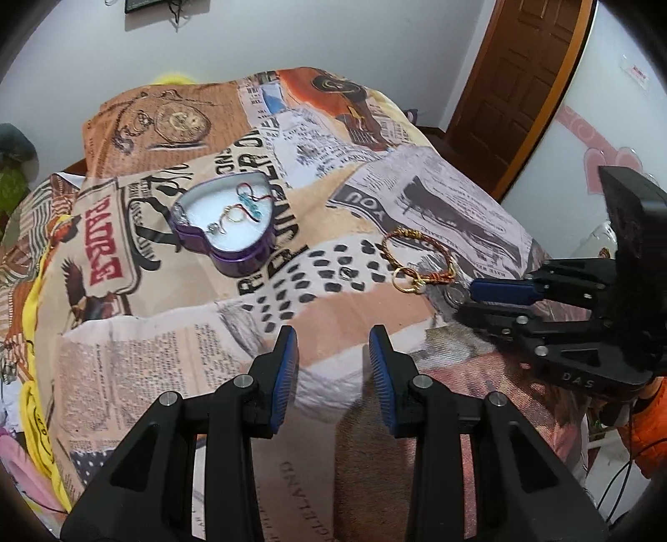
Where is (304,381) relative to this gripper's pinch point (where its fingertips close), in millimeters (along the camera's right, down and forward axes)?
(-16, 27, 0)

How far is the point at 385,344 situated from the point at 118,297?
0.214m

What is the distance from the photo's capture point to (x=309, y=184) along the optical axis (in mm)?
275

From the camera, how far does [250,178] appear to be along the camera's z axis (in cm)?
23.4

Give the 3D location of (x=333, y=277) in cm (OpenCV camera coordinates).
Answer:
(-0.1, 0.6, 17.9)

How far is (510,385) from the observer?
0.117 meters

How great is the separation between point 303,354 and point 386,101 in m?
0.717

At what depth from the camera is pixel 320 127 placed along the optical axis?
0.395 metres

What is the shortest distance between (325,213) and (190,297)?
0.138m

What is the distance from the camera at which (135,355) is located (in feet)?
0.458

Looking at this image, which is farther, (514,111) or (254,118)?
(514,111)

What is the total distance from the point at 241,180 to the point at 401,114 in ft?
1.916

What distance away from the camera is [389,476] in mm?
89

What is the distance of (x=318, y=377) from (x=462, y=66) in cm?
237.0

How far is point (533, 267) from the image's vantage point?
249 millimetres

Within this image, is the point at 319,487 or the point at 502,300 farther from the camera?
the point at 502,300

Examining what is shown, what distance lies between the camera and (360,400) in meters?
0.120

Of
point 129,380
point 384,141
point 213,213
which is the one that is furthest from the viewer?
point 384,141

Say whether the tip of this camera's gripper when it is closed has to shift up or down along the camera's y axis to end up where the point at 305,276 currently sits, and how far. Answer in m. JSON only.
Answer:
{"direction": "up", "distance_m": 0.030}

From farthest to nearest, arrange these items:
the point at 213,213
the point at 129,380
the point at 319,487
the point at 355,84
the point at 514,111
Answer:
the point at 514,111 > the point at 355,84 > the point at 213,213 > the point at 129,380 > the point at 319,487

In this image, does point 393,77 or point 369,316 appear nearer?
point 369,316

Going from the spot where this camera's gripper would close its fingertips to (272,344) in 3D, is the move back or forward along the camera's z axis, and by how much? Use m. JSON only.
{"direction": "forward", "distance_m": 0.021}

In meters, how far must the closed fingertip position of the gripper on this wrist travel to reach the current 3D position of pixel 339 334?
0.019

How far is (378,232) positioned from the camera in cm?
21.8

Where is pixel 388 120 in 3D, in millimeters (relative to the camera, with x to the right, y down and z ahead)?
(135, -369, 553)

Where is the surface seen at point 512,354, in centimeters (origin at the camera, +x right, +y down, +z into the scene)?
(11.8, 5.7, 13.3)

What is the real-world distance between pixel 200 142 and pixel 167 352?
43.1 centimetres
